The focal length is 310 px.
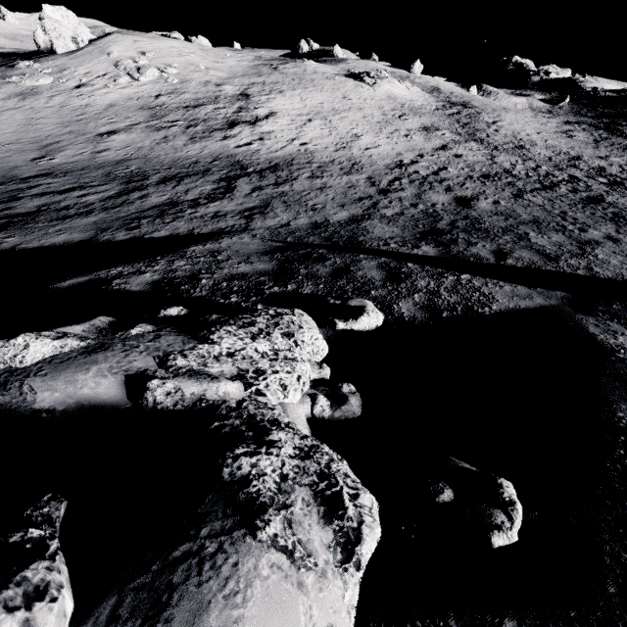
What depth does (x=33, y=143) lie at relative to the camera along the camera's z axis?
1619 cm

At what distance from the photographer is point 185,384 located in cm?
208

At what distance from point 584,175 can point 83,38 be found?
135 feet

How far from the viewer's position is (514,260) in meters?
7.08

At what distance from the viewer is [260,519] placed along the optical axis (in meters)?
1.17

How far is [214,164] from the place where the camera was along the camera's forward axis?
49.4 feet

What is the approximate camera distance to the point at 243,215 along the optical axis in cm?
1025

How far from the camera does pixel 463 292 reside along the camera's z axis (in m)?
5.52

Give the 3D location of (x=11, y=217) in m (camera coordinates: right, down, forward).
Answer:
(-9.17, -2.90, 9.52)

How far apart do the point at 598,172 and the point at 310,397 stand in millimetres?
25505

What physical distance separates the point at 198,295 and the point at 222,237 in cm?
378

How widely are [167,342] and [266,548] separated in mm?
1844

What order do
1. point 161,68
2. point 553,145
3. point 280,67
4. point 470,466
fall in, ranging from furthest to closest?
1. point 280,67
2. point 161,68
3. point 553,145
4. point 470,466

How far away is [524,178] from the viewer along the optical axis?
16.1 meters

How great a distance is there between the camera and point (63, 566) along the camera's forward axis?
0.88 m

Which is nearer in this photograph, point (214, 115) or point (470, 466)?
point (470, 466)

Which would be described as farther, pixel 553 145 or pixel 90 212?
pixel 553 145

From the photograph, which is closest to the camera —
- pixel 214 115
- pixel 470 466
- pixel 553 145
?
pixel 470 466

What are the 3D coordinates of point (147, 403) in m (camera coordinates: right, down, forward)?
(-1.02, 0.55, 1.93)

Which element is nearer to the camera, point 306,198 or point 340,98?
point 306,198

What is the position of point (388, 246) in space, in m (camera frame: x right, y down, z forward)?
(1.83, -1.64, 7.66)

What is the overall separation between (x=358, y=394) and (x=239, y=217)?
28.4 ft

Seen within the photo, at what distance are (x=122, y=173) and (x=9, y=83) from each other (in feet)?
64.2
